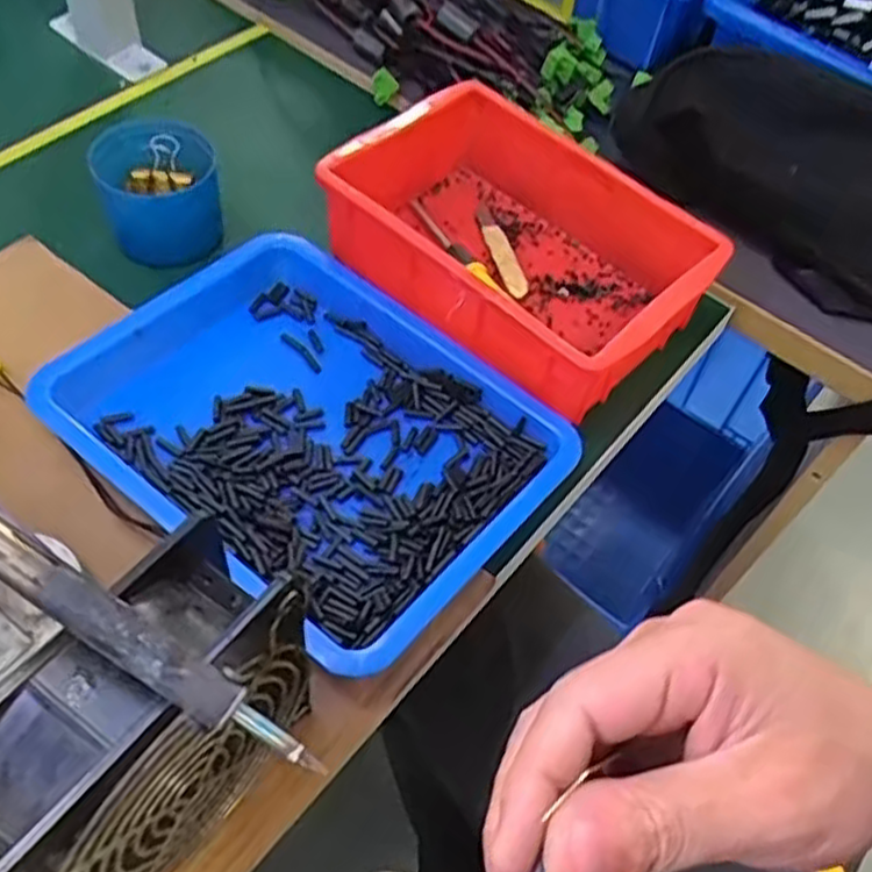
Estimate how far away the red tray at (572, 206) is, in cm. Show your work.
Opposite edges: (356, 136), (662, 347)
Actual size ≈ 21.3 cm
Apparent size = √((662 - 356)² + (347 - 136)²) = 372 px
Focal length ≈ 850 px
Depth = focal length · actual size / apparent size = 850 · 21.3 / 372 = 48.7 cm
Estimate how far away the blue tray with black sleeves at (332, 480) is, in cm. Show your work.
Opposite edges: (154, 299), (476, 575)
Actual size ≈ 20.9 cm
Apparent size = √((476 - 154)² + (575 - 299)²) = 424 px
Depth = focal length · actual size / apparent size = 850 · 20.9 / 424 = 41.9 cm
